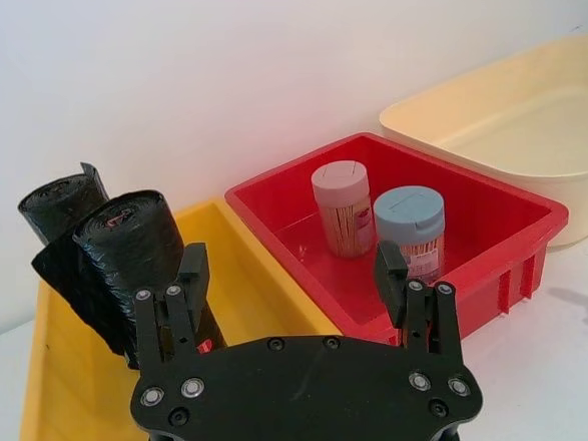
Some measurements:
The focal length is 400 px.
The garbage bag at (127, 246) has a depth from the camera of 7 inches.
The distance between the lens and the plain black roll at (57, 203) is 10 inches.
The spot at pixel (68, 246) sits 8 inches from the camera.
The distance from the garbage bag at (127, 246) to the plain black roll at (57, 203) is 4 inches.
